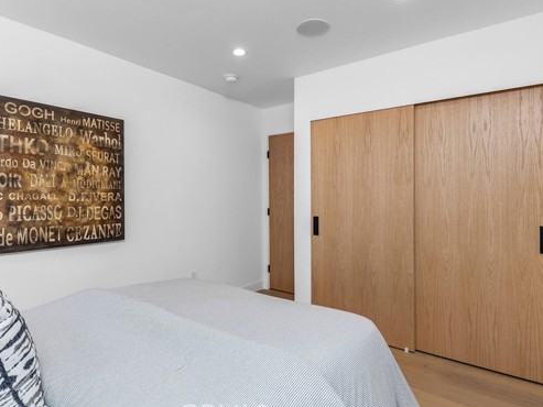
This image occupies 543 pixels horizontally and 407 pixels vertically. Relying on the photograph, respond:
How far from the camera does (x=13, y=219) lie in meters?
2.13

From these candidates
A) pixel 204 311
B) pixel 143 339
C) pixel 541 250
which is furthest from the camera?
pixel 541 250

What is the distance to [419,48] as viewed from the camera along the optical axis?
262 cm

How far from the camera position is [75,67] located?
2.51 meters

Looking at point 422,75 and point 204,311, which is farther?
point 422,75

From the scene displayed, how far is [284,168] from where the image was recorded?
4.26m

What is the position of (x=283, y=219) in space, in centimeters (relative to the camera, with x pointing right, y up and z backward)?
(16, -21, -429)

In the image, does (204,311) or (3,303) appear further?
(204,311)

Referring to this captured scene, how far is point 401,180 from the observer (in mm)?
2756

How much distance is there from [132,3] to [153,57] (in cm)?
80

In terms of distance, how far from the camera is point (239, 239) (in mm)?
4087

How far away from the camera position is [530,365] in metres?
2.27

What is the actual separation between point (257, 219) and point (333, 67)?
216cm

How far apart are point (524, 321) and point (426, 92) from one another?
5.92ft

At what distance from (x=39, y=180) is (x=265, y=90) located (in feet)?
7.95

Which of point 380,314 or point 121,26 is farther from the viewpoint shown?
point 380,314

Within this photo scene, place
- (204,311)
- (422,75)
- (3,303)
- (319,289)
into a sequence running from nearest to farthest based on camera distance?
(3,303)
(204,311)
(422,75)
(319,289)

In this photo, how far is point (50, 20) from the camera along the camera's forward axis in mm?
2176

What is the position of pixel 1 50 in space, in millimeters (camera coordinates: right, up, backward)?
(-1823, 1039, -2124)

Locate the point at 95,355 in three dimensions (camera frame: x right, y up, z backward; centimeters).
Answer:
(-64, -55, -118)

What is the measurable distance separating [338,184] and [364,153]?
1.20 feet

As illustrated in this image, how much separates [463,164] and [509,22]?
1.01 metres

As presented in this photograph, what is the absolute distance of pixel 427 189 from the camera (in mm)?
2672
